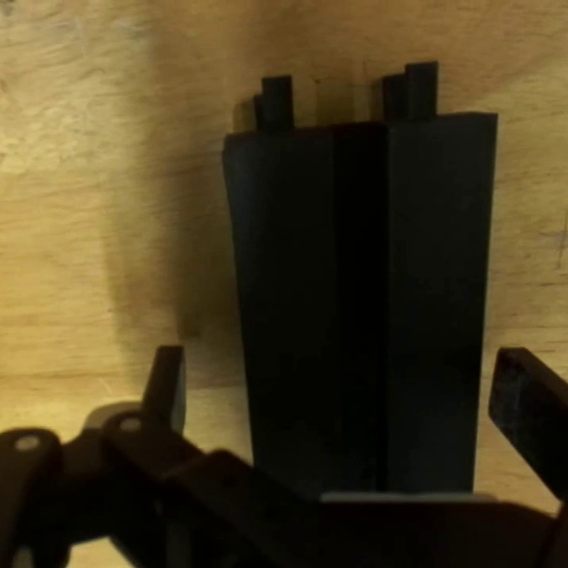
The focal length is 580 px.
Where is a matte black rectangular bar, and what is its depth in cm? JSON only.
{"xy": [441, 148], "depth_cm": 13.5}
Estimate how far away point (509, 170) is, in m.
0.166
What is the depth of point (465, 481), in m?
0.168
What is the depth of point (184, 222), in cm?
17.4
